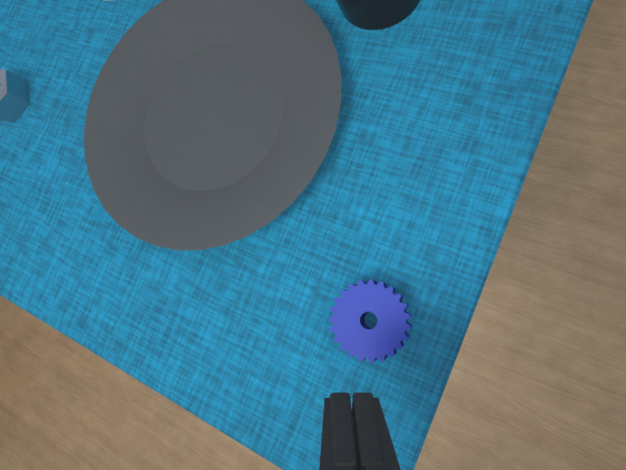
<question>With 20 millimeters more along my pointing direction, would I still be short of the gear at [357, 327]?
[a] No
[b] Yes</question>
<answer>[b] Yes</answer>
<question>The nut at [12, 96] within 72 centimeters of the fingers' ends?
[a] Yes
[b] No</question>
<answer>[a] Yes</answer>
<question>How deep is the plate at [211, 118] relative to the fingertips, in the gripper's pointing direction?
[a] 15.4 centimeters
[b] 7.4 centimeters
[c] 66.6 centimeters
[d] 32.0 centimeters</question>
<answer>[a] 15.4 centimeters</answer>
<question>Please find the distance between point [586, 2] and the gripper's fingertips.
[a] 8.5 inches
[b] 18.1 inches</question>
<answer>[a] 8.5 inches</answer>
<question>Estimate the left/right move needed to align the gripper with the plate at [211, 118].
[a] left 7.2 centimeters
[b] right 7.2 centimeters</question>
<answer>[a] left 7.2 centimeters</answer>
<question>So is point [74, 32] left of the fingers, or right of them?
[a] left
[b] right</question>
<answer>[a] left</answer>
